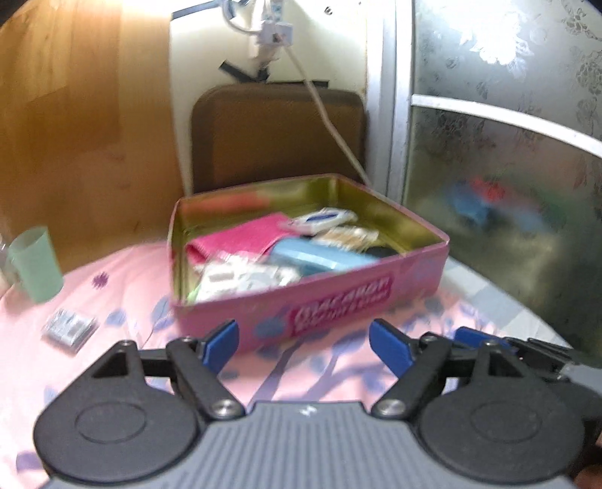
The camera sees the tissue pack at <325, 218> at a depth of 450mm.
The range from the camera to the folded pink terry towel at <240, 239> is 403mm.
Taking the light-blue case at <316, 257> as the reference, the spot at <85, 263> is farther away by 76mm.
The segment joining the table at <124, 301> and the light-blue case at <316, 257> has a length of 250mm.
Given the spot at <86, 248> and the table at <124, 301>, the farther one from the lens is the spot at <86, 248>.
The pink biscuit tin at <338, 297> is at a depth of 254mm.
